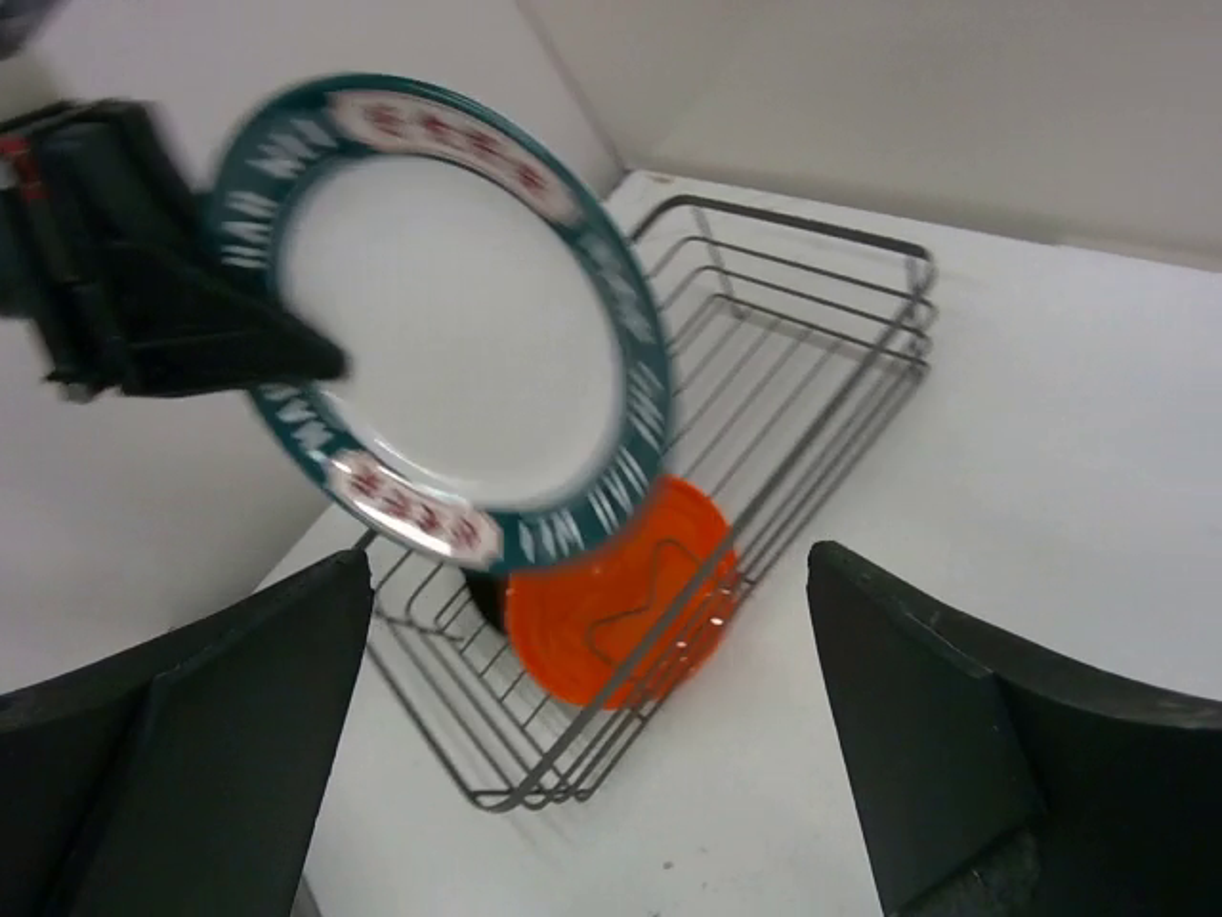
Question: After exchanging the two side halves of this picture, would the left half contain the part of the dish rack @ (x=795, y=316)?
Answer: Yes.

Question: To group a napkin with the dish rack @ (x=795, y=316), which side of the photo, right or left, should it be placed on?
Answer: Right.

